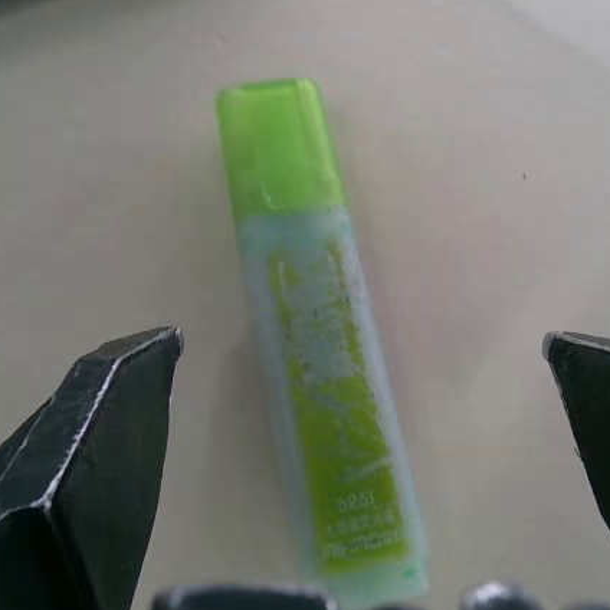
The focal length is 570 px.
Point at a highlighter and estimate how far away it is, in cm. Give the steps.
Position in the image: (348, 486)
Opposite edges: (261, 355), (376, 329)
Size in the image = √((376 − 261)² + (355 − 329)²) = 118 px
Actual size ≈ 2.5 cm
Depth = focal length × actual size ÷ size in the image = 570 × 2.5 ÷ 118 = 12.1 cm
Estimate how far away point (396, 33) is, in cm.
15.8
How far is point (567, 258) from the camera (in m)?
0.140
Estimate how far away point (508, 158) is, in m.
0.149
